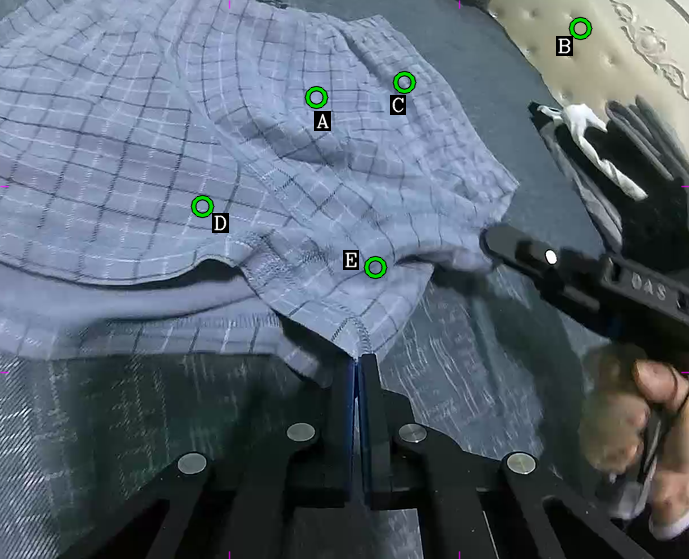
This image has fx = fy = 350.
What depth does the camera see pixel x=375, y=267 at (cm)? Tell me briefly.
The camera depth at pixel x=375, y=267 is 16.3 centimetres.
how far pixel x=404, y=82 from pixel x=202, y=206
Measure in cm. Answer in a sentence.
In the real scene, pixel x=404, y=82 and pixel x=202, y=206 are separated by 20.7 centimetres, point to point.
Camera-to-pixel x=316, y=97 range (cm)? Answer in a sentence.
Seen from the camera, pixel x=316, y=97 lies at a depth of 19.2 centimetres.
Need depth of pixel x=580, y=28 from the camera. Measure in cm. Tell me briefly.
Pixel x=580, y=28 sits 64.1 centimetres from the camera.
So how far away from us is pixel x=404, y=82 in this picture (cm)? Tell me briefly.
The image puts pixel x=404, y=82 at a depth of 24.8 centimetres.
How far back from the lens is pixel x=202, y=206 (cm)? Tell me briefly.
The camera sees pixel x=202, y=206 at a depth of 12.5 centimetres.
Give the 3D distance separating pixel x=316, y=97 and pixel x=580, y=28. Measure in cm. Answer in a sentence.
A string stretched from pixel x=316, y=97 to pixel x=580, y=28 would measure 102.8 centimetres.
